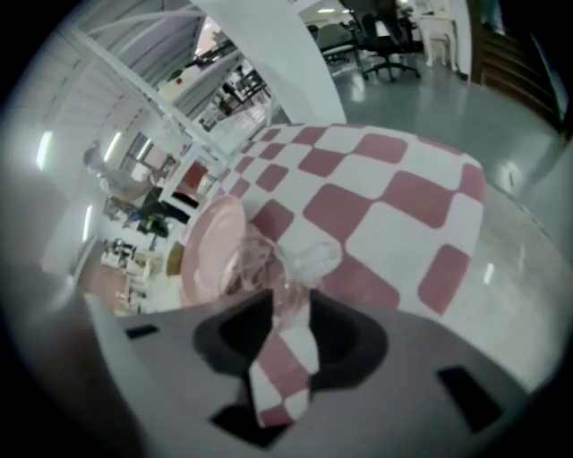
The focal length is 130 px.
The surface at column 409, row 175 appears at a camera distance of 5.6 in.
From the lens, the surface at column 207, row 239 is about 12.6 in away.
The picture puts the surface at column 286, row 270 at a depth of 7.0 in.
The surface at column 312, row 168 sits 9.3 in from the camera.
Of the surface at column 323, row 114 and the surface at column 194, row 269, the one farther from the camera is the surface at column 323, row 114.
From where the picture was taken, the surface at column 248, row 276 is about 7.9 in away.
